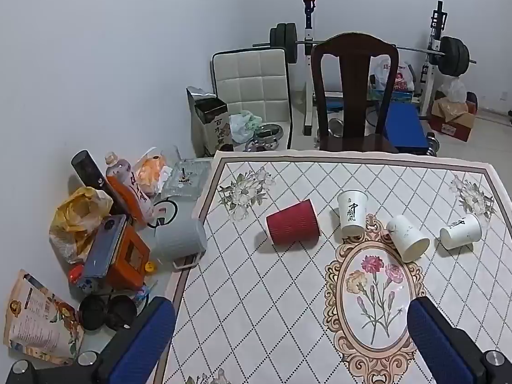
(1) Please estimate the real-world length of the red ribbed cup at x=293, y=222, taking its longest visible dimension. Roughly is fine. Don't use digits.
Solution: Ten centimetres
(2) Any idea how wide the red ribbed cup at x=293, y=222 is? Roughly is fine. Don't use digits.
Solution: Seven centimetres
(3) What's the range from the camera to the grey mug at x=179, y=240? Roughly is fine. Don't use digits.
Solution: Fifty-seven centimetres
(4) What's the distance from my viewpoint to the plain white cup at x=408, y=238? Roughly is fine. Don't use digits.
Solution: Fifty-four centimetres
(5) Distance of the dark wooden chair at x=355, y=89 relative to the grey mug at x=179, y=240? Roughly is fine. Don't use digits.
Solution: One hundred eight centimetres
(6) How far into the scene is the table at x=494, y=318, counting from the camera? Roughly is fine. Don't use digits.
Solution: Forty-six centimetres
